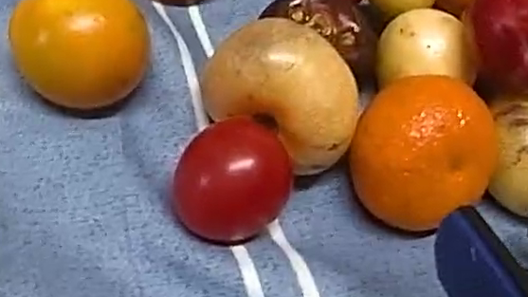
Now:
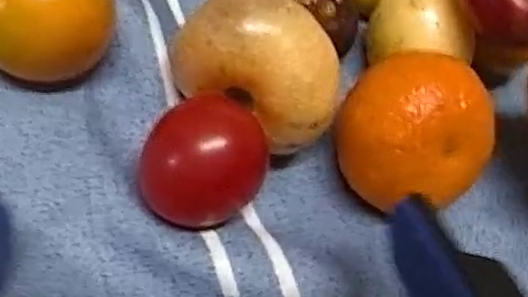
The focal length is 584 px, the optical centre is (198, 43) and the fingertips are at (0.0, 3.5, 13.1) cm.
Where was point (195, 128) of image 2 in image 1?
[224, 151]
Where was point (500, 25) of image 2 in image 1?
[502, 51]
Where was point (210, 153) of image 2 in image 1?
[238, 173]
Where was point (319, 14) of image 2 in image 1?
[339, 45]
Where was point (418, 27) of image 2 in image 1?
[420, 53]
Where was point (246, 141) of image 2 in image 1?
[272, 163]
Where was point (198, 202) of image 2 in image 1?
[227, 219]
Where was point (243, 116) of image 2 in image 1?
[269, 139]
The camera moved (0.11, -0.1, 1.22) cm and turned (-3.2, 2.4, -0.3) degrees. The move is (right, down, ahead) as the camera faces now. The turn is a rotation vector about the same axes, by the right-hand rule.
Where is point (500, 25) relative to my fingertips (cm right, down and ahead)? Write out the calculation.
Same point in image 1: (502, 51)
Lens distortion: too large to triangulate
Depth by eye: about 14.2 cm
Right of the camera: about 8.1 cm
Down from the camera: about -0.5 cm
From the fingertips = (right, down, depth) - fingertips = (8.1, -0.5, 14.2) - (0.0, 3.5, 13.1) = (8.1, -4.0, 1.1) cm
Is that point where the fingertips would close? no
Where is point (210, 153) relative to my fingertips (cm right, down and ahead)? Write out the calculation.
Same point in image 1: (238, 173)
Lens distortion: small
Corrected for the turn = (238, 173) rotated by (3.2, -2.4, 0.3) degrees = (213, 139)
Shift in y = 139 - 153 = -14 px
Pixels from centre = 139 - 43 = 96 px
Depth = (focal length * move down - pixels from centre * move ahead) / shift = (584 * (-0.1) - 96 * 1.22) / (-14) = (-58.4 - 117.12) / (-14) = -175.52 / (-14) = 12.5 cm
Right of the camera = (x - centre x) * depth / focal length = (210 - 198) * 12.5 / 584 = 0.3 cm
Down from the camera = (y - centre y) * depth / focal length = (153 - 43) * 12.5 / 584 = 2.4 cm
From the fingertips = (right, down, depth) - fingertips = (0.3, 2.4, 12.5) - (0.0, 3.5, 13.1) = (0.3, -1.1, -0.6) cm
Is that point where the fingertips would close? maybe
